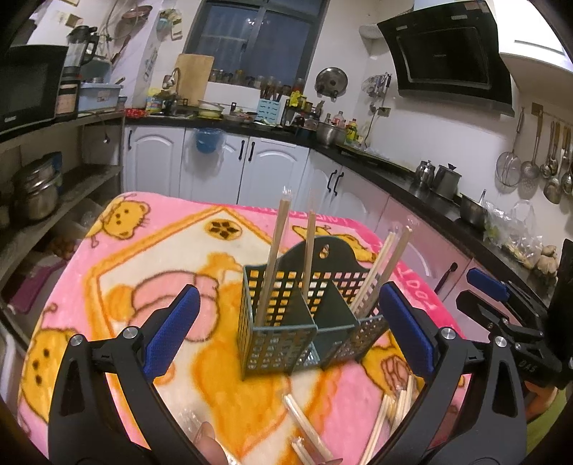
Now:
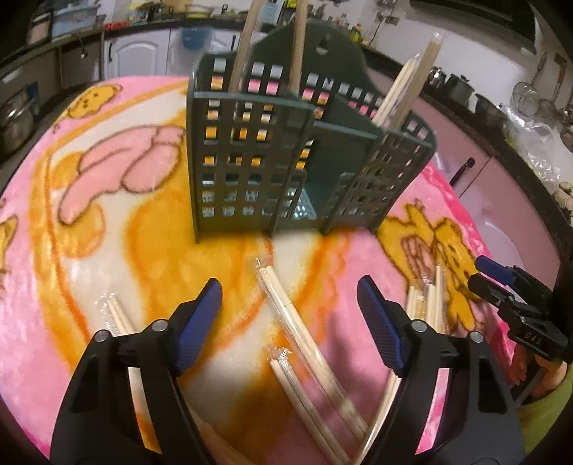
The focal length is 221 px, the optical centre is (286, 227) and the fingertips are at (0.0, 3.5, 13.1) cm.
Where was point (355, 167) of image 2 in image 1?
[342, 339]
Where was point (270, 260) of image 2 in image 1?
[290, 390]
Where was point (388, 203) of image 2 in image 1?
[368, 346]
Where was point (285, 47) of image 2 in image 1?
[299, 257]
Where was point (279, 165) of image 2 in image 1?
[296, 347]
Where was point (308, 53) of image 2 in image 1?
[314, 260]
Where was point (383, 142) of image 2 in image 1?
[358, 326]
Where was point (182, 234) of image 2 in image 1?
[232, 374]
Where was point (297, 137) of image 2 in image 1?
[307, 337]
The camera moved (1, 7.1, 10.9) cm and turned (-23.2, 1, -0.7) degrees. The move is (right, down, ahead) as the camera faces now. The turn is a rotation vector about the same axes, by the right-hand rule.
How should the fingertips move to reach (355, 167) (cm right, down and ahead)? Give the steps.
In image 1: (342, 339)
Lens distortion: too large to triangulate
Depth by eye ~ 14.6 cm
Right of the camera ~ 4.9 cm
Down from the camera ~ -4.2 cm
From the fingertips = (right, down, depth) - fingertips = (4.9, -4.2, 14.6) - (0.0, 3.5, 13.1) = (4.9, -7.7, 1.5) cm
Between the fingers? no
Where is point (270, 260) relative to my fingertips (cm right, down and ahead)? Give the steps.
In image 1: (290, 390)
Lens distortion: too large to triangulate
Depth by eye ~ 16.3 cm
Right of the camera = (x - centre x) * depth / focal length = (270 - 286) * 16.3 / 221 = -1.2 cm
Down from the camera = (y - centre y) * depth / focal length = (260 - 227) * 16.3 / 221 = 2.4 cm
From the fingertips = (right, down, depth) - fingertips = (-1.2, 2.4, 16.3) - (0.0, 3.5, 13.1) = (-1.2, -1.1, 3.2) cm
Between the fingers? no
